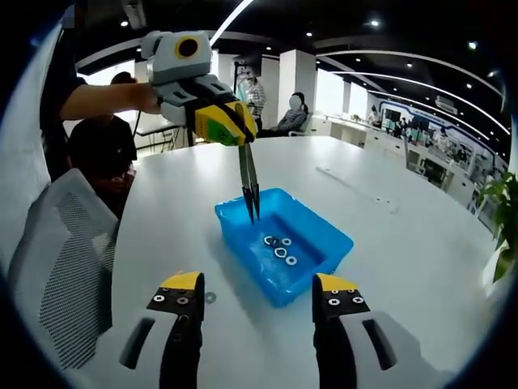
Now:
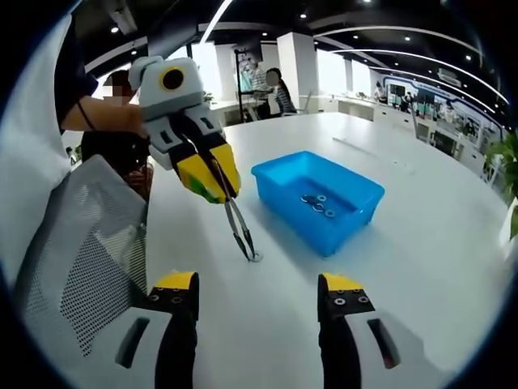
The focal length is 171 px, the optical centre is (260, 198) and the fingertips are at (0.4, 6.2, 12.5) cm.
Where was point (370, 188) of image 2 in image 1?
[338, 239]
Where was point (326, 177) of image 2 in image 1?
[296, 218]
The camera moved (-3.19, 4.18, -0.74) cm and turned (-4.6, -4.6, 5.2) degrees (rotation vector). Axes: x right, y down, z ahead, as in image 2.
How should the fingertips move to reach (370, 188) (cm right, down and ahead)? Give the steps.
In image 1: (338, 239)
Lens distortion: too large to triangulate
Depth ≈ 20.5 cm
Right of the camera ≈ 15.4 cm
Down from the camera ≈ -1.4 cm
From the fingertips = (right, down, depth) − fingertips = (15.4, -1.4, 20.5) − (0.4, 6.2, 12.5) = (15.0, -7.6, 8.0) cm
Would closing now pinch that exact spot? no
